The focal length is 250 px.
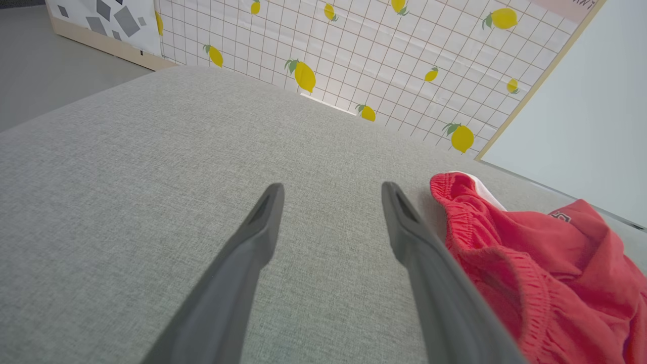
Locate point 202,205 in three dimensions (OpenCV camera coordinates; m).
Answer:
(-0.089, 0.024, 0.182)

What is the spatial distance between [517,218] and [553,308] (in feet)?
0.316

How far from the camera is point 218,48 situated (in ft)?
2.845

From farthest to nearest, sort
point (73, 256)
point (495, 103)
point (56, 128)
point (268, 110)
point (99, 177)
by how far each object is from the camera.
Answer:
point (495, 103) → point (268, 110) → point (56, 128) → point (99, 177) → point (73, 256)

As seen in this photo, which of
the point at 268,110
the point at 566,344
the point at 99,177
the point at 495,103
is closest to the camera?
the point at 566,344

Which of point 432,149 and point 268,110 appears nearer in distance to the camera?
point 268,110

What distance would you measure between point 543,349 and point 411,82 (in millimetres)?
785

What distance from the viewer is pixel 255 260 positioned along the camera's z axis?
0.253ft

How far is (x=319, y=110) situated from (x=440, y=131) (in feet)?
2.113

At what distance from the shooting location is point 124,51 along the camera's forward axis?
0.972 metres

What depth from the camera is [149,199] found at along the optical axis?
6.93 inches

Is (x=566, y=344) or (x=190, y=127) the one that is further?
(x=190, y=127)

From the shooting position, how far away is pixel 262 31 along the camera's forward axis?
0.798 metres

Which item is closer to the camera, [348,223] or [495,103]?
[348,223]

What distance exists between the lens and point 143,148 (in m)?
0.212

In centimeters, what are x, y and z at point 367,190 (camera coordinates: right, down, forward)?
(4.3, 1.8, 23.8)

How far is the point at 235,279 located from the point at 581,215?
10.65 inches

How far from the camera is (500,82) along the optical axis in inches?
28.42

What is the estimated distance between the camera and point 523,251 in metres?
0.190

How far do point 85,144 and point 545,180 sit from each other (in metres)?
1.451

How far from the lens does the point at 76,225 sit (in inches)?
5.91

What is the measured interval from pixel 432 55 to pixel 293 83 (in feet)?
1.500

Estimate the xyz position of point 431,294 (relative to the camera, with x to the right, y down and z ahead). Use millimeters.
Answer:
(28, 32, 62)
